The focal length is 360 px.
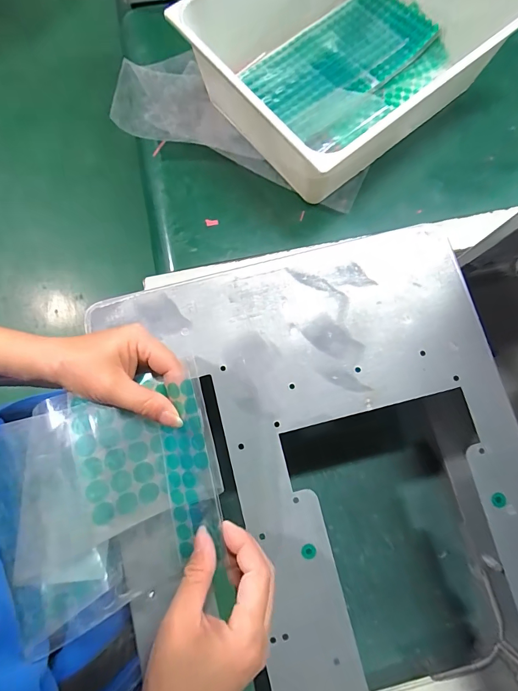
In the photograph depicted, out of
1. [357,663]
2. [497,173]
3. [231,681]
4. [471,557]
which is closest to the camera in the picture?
[231,681]

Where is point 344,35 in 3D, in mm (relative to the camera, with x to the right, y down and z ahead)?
(127, -462, 529)

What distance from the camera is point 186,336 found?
1.068ft

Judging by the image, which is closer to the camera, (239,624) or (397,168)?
(239,624)

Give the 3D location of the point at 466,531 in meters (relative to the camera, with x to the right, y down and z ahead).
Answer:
(0.231, 0.207, 0.412)

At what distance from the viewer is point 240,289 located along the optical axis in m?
0.334

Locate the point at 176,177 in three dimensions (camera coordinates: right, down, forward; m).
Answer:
(-0.116, -0.237, 0.506)

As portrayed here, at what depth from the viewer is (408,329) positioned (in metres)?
0.328

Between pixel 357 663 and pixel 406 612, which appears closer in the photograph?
pixel 357 663

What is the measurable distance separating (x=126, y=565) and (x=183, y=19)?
565mm

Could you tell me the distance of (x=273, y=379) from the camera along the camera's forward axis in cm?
32.1

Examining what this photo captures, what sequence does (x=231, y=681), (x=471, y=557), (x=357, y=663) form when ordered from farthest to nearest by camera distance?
(x=471, y=557), (x=357, y=663), (x=231, y=681)

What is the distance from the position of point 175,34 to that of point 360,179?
1.402 feet

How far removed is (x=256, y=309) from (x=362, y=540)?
298 mm

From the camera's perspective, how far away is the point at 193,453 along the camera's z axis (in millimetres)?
262

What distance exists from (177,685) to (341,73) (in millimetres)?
678

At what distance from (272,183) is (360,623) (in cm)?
54.7

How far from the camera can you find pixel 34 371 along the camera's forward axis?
26.0cm

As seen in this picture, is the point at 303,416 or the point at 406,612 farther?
the point at 406,612

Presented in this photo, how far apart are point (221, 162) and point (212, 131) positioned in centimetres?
4.7

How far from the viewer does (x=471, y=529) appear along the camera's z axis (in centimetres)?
41.0

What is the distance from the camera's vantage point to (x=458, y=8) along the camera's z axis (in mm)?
496

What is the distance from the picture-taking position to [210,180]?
1.641 ft
